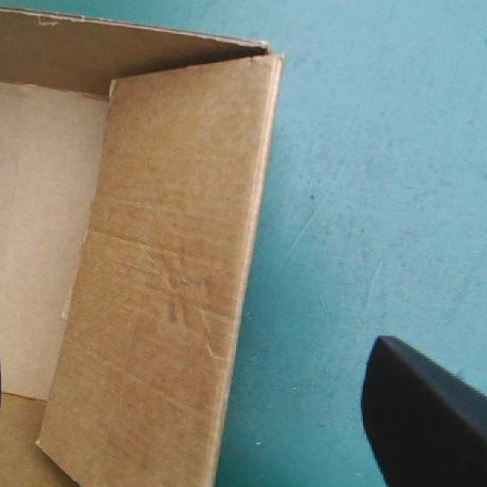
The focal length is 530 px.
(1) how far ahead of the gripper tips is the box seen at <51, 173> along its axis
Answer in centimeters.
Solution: 19.2 centimeters
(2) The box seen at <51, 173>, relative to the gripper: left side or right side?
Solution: Left
